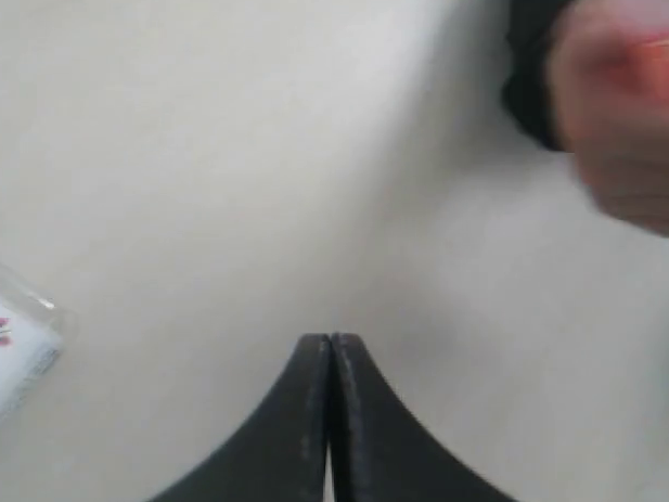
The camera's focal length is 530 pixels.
1. Pixel column 446, row 53 and pixel column 589, row 452: distance (metres)? Roughly is fine. Leave out the unit.
0.32
2. Please estimate how far pixel column 412, row 105 lies from pixel column 243, row 177. Report lengths in metres. Roughly is fine. Leave out the unit.
0.15
3. Estimate depth: pixel column 313, row 154. Report lengths in metres. Roughly is fine. Leave out the unit.
0.37
4. Is it pixel column 412, row 105 or pixel column 243, row 177 that's closer to the camera?
pixel column 243, row 177
5. Please tell me the depth of pixel column 589, row 452 as seen from the camera. Report lengths in metres. Roughly is fine. Leave out the unit.
0.40
6. Camera-to-pixel column 171, row 195 range (metres)? Roughly is fine. Leave out the unit.
0.33
